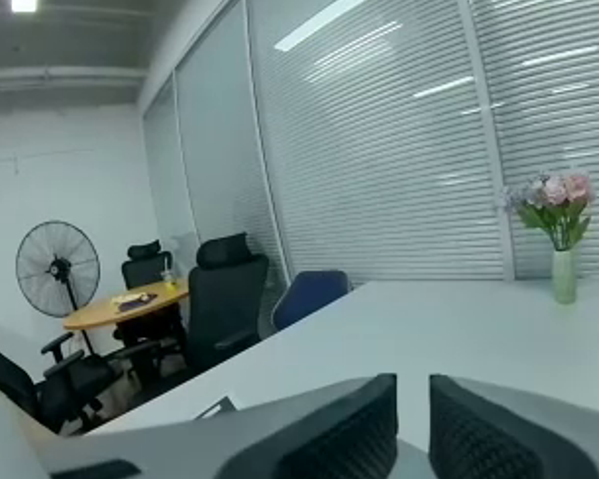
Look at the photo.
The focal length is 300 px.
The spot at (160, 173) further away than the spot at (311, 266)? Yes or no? yes
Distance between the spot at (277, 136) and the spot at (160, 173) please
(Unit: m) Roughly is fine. 2.0 metres
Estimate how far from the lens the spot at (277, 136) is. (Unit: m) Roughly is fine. 1.4 metres
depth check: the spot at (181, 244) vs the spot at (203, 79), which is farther the spot at (181, 244)
